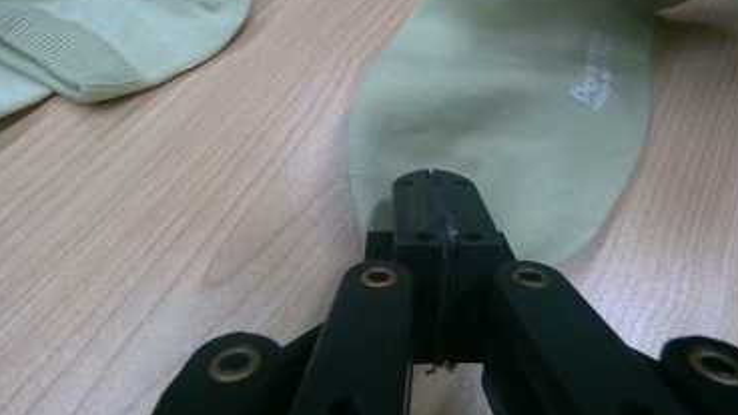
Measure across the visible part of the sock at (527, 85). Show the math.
Actual size ≈ 7.7 cm
Edge pixels: (406, 23), (641, 144)
Size in pixels = √((641 − 406)² + (144 − 23)²) = 264 px
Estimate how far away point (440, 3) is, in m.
0.140
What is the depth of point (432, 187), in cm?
9.3
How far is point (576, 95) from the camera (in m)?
0.118
